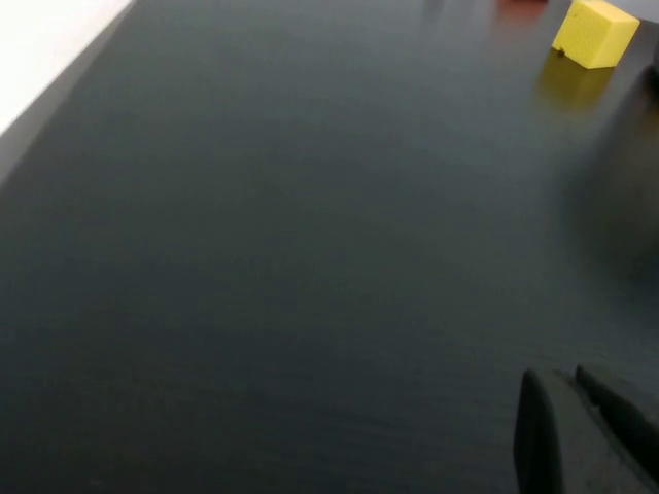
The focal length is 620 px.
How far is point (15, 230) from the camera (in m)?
0.199
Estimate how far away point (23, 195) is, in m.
0.212
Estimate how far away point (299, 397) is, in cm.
17.3
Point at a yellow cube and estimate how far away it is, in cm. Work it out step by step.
Pixel: (596, 31)
Endpoints: (564, 18), (624, 50)
Apparent size = √((624 - 564)² + (50 - 18)²) = 68 px
Real size ≈ 4.8 cm
Depth = focal length · real size / apparent size = 620 · 4.8 / 68 = 43.8 cm
